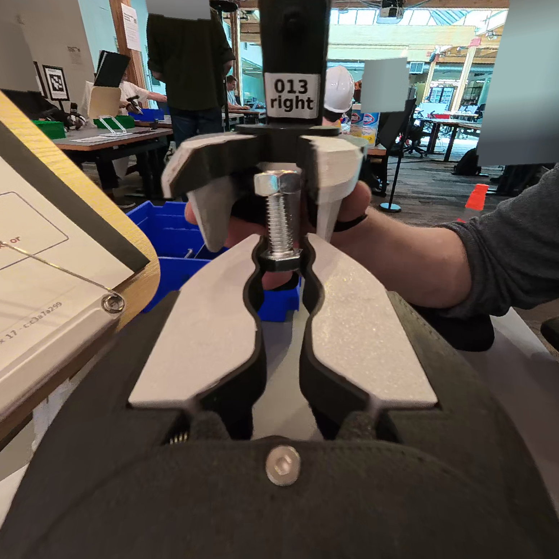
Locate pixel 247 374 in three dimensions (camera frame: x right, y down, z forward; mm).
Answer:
(-7, 22, 70)

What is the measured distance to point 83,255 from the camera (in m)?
0.18

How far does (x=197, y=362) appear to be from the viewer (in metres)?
0.07

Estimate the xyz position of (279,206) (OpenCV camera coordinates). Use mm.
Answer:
(0, -27, 106)

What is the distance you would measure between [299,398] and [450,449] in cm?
27.9

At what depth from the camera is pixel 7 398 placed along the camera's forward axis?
4.61 inches

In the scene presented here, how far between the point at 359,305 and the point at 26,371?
13.7cm

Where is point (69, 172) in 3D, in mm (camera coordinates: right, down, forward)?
(-151, -78, 208)

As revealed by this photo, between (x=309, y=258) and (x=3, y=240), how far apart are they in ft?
0.54

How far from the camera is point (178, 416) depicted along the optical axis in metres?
0.06

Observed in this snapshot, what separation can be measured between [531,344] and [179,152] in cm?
49.1

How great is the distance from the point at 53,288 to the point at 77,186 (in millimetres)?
87

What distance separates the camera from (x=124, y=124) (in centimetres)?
258.5

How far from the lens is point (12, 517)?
0.163ft

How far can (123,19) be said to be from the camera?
3.33m

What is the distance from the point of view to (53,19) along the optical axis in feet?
15.02

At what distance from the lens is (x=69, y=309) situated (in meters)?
0.16

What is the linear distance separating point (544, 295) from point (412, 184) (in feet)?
13.54
